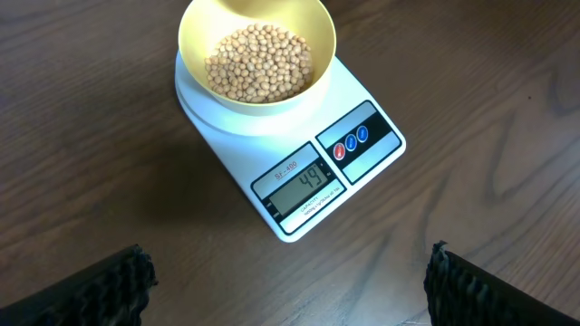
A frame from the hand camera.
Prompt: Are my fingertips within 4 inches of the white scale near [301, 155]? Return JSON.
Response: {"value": false}

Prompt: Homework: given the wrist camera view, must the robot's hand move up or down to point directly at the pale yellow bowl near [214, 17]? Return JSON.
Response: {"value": "up"}

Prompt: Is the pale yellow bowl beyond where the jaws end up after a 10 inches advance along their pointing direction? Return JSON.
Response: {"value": false}

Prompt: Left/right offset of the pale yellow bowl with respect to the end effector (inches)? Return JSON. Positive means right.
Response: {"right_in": -2.6}

